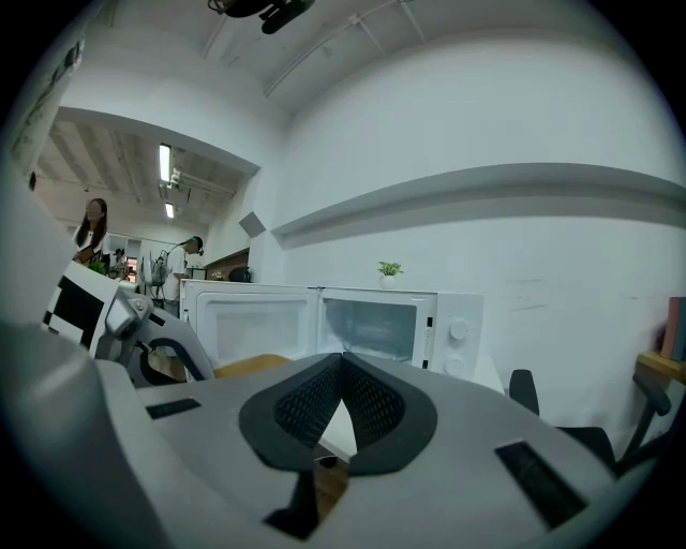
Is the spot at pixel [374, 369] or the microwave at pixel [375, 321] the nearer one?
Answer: spot at pixel [374, 369]
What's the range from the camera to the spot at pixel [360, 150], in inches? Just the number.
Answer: 31.9
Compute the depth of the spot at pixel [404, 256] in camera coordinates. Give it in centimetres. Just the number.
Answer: 77.3
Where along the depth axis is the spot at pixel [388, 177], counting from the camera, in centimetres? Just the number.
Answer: 68.4
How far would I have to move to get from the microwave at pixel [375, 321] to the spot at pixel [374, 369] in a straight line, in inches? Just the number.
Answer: 24.3
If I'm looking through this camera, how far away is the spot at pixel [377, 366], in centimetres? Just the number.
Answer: 8.9
